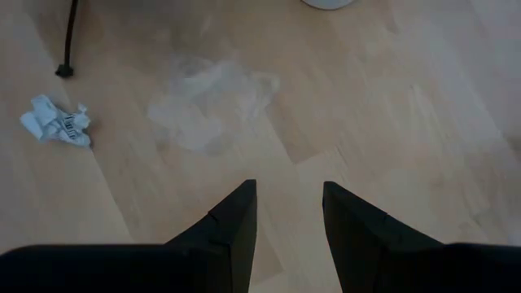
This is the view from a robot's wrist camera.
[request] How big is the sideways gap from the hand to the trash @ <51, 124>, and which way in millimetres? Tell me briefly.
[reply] 169 millimeters left, roughly.
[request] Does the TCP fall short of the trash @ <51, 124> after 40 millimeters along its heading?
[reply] yes
